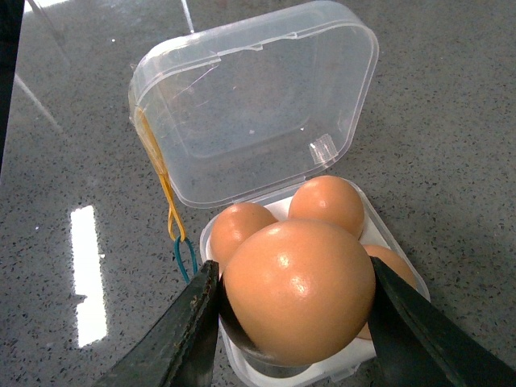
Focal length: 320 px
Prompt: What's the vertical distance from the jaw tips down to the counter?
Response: 101 mm

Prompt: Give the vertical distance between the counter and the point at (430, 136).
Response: 0 mm

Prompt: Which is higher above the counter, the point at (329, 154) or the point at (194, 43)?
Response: the point at (194, 43)

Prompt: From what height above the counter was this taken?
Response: 195 mm

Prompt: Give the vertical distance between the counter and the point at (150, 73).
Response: 135 mm

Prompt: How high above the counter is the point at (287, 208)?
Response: 39 mm

